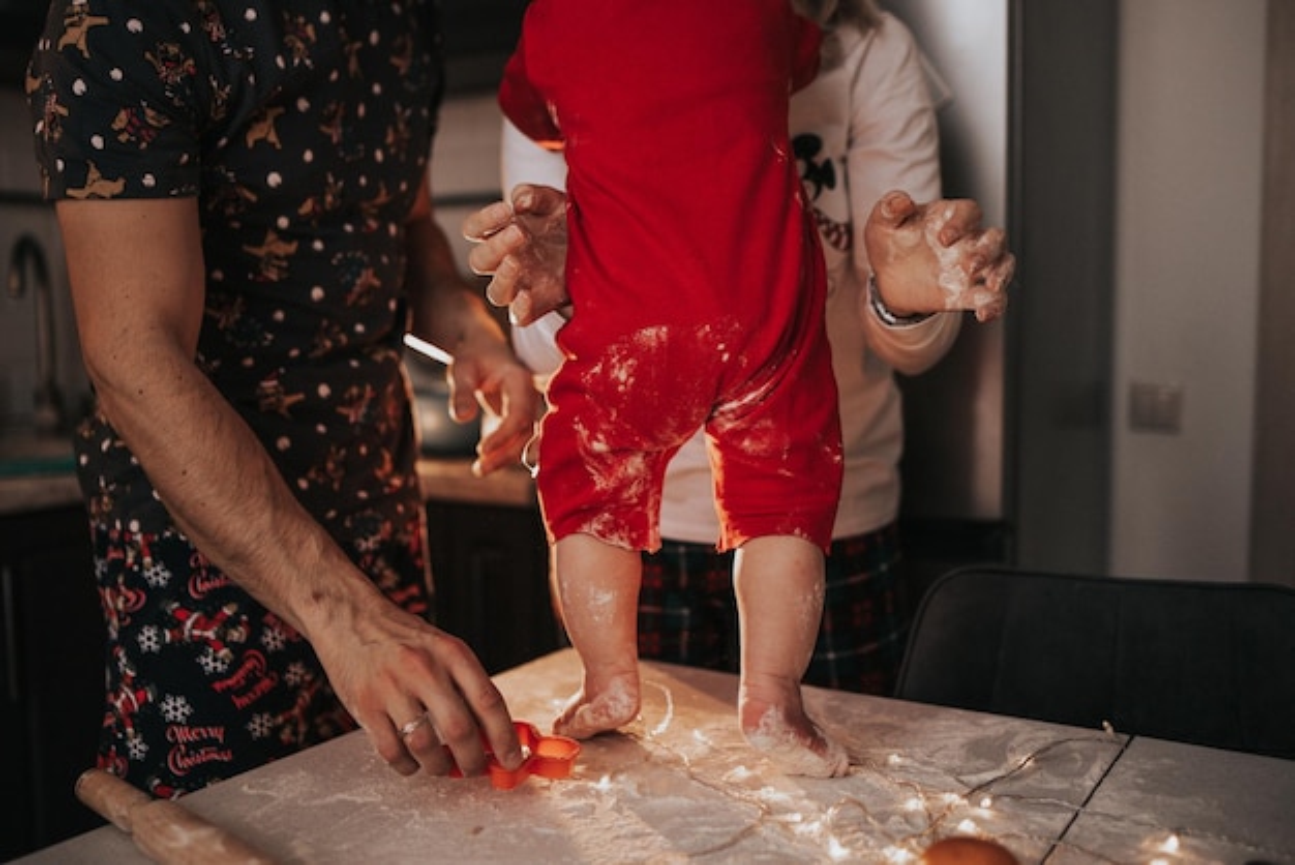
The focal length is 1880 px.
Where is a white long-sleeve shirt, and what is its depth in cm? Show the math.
Location: (842, 189)
Endpoints: (710, 541), (884, 15)
Size in the image = √((884 − 710)² + (541 − 15)²) = 554 px
True size ≈ 46.1 cm
Depth = focal length × true size / size in the image = 1880 × 46.1 / 554 = 156.4 cm
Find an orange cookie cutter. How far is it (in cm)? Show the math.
Location: (532, 758)
Endpoints: (454, 777), (578, 746)
Size in the image = √((578 − 454)² + (777 − 746)²) = 128 px
True size ≈ 8.5 cm
Depth = focal length × true size / size in the image = 1880 × 8.5 / 128 = 124.8 cm
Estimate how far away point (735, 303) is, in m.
1.244
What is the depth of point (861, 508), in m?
1.661
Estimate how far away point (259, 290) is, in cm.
144.9
